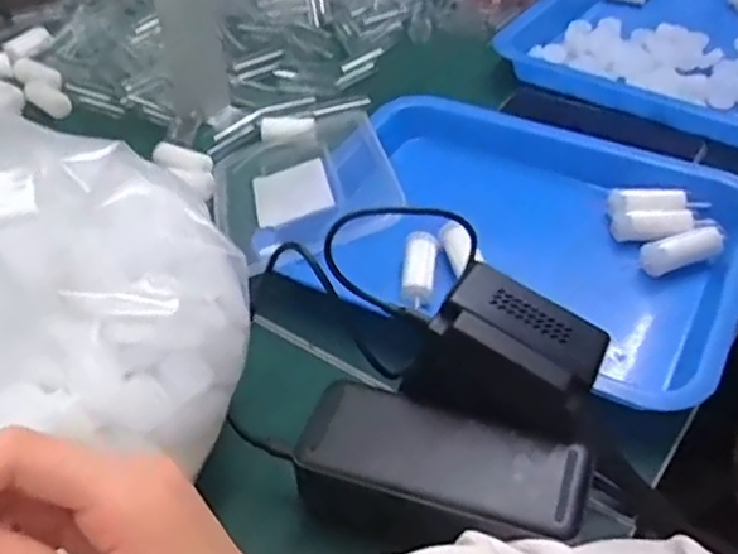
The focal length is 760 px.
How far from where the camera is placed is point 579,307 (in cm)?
52.7

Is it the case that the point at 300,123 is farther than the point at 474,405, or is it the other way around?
the point at 300,123

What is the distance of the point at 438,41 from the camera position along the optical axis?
0.710m

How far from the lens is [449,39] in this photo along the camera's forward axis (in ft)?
2.324

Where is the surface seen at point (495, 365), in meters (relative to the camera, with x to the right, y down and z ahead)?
(0.057, 0.040, 0.340)

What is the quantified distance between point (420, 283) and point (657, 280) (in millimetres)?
153

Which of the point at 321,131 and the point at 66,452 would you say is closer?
the point at 66,452

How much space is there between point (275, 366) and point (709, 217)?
301mm

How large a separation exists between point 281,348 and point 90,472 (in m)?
0.240

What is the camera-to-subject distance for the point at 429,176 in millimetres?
595

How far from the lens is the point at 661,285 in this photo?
477mm

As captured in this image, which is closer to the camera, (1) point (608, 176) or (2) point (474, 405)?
(2) point (474, 405)

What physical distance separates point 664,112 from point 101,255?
1.428ft

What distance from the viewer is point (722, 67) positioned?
66.0cm

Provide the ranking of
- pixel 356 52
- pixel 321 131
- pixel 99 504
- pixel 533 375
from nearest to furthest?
pixel 99 504 → pixel 533 375 → pixel 321 131 → pixel 356 52

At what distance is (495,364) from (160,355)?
0.479ft

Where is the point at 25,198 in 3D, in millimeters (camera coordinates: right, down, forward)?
(-130, -29, 297)

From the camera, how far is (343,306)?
0.448 metres

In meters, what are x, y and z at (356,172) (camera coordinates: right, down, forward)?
(-0.008, -0.068, 0.507)

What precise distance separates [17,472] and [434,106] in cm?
43.6

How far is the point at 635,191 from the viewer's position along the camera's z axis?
513 millimetres

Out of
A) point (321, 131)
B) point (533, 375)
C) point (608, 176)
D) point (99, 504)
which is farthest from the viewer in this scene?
point (321, 131)

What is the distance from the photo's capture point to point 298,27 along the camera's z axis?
70.7 centimetres
